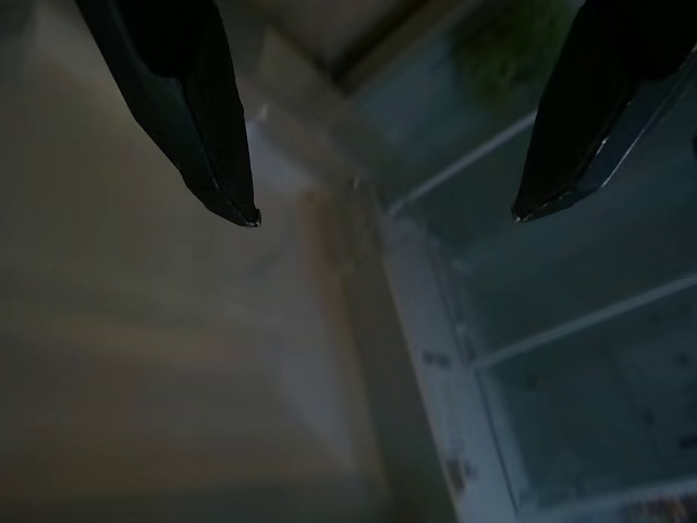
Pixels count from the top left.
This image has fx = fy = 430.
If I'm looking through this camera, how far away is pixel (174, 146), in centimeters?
approx. 7.6 cm
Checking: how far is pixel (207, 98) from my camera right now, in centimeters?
approx. 7.4 cm
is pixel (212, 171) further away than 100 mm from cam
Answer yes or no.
no
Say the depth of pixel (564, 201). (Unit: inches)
approx. 3.5 in
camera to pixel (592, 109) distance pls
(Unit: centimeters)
approx. 7.4 cm
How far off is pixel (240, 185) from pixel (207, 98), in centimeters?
approx. 2.3 cm
